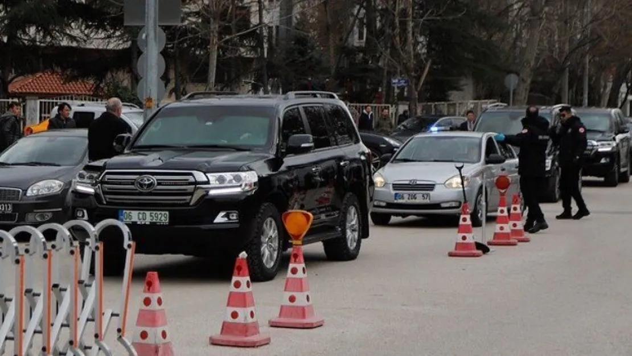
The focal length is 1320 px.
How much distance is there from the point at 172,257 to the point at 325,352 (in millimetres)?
6867

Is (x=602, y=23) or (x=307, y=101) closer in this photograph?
(x=307, y=101)

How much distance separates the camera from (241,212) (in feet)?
41.8

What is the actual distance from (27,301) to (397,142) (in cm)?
2717

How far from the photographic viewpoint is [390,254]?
16516mm

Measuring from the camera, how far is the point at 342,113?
16219 mm

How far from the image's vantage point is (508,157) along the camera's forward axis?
23250mm

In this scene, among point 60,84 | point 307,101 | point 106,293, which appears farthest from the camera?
point 60,84

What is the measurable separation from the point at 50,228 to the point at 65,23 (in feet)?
136

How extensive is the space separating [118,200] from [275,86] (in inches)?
1634

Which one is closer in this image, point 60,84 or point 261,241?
point 261,241

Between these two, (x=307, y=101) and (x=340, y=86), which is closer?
(x=307, y=101)

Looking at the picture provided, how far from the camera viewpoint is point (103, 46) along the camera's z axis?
55.2m

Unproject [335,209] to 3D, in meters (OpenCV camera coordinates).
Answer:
(0.22, 0.36, 14.95)

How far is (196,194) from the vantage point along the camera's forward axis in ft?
41.7

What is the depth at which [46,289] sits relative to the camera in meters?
7.52

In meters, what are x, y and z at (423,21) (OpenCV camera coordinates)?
(4.40, -6.40, 54.25)

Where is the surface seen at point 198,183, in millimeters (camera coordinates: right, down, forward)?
(-1130, 49, 12703)

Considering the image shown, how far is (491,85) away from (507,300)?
5242 centimetres

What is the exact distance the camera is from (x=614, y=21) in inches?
2744

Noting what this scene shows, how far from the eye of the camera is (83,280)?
8000mm

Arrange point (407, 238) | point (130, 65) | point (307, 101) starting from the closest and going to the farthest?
point (307, 101) < point (407, 238) < point (130, 65)

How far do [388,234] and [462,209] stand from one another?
3273mm
